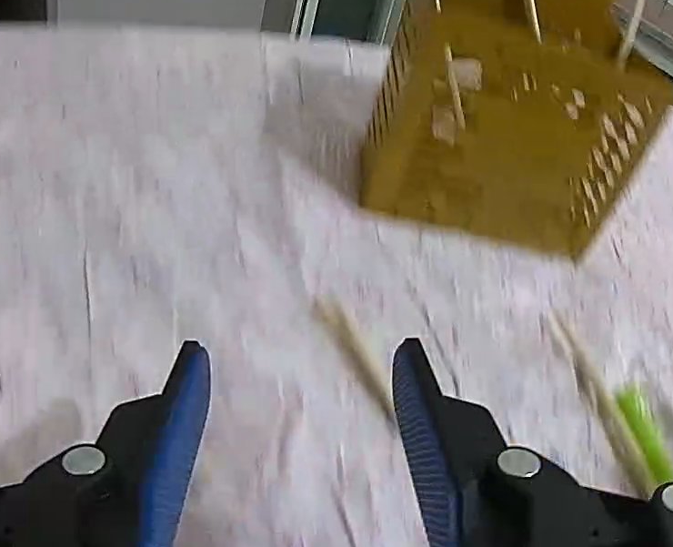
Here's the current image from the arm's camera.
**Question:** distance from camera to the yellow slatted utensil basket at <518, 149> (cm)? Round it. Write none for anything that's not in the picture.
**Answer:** 29

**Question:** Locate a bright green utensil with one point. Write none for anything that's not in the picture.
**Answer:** <646, 431>

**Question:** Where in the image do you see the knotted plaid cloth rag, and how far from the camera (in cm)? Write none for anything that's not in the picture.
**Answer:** none

